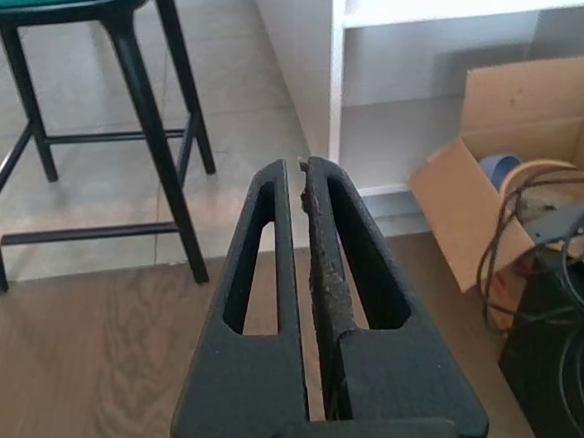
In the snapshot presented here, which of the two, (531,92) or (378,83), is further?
(378,83)

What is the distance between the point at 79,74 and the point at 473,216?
1.447 metres

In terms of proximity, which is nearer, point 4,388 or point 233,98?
point 4,388

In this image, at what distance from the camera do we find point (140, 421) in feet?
2.696

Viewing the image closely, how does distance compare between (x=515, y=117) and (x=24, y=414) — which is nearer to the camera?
(x=24, y=414)

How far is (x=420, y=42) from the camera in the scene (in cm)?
123.1

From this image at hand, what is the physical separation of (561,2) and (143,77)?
68.1 centimetres

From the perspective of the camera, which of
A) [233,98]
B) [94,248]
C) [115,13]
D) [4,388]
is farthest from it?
[233,98]

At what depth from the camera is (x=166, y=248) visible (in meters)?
1.109

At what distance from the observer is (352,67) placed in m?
1.245

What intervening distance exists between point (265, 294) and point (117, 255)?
13.19 inches

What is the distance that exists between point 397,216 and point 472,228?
12.44 inches

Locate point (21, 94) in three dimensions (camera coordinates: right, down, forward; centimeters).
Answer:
(-58.6, -26.9, 110.4)

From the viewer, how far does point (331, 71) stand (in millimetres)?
876

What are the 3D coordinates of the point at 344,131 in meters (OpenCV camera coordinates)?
(0.116, -0.200, 1.209)

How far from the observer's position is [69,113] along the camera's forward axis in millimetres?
1567

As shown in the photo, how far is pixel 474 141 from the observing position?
100.5cm

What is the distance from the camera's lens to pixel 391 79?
1282mm

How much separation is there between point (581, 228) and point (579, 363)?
0.597ft

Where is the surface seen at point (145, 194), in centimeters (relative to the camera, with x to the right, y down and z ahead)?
(-35.4, -6.0, 125.9)

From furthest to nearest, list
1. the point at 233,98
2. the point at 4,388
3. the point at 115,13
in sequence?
the point at 233,98 > the point at 4,388 > the point at 115,13

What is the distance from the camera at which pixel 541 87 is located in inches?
37.76

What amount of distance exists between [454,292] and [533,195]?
221mm
